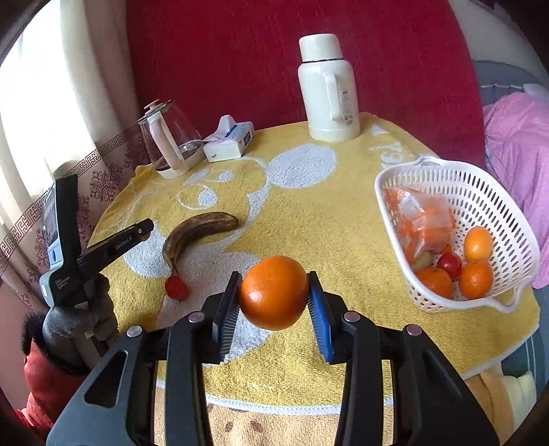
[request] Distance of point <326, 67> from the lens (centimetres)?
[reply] about 31.5 centimetres
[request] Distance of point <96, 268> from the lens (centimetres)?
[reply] about 13.7 centimetres
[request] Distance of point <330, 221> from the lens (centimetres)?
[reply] about 25.6 centimetres
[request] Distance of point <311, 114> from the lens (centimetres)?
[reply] about 41.6 centimetres
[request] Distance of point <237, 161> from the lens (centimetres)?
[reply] about 44.8 centimetres
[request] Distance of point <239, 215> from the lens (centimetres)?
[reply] about 31.0 centimetres
